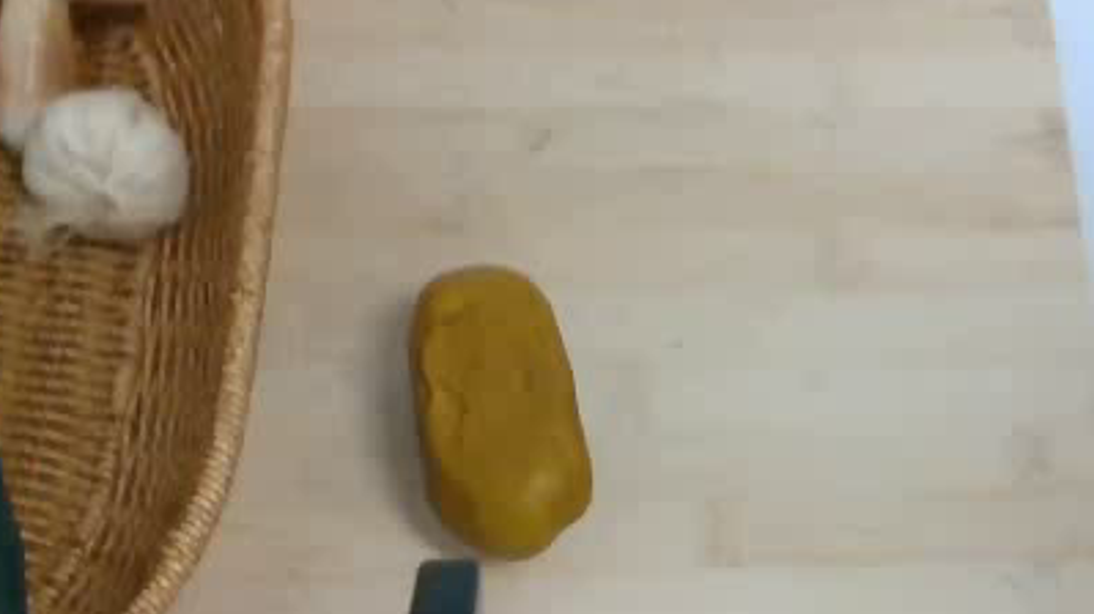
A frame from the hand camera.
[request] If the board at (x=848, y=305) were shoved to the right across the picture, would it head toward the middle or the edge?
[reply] the edge
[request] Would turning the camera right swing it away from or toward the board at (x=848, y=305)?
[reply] toward
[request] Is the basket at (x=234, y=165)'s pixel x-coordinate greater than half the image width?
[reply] no
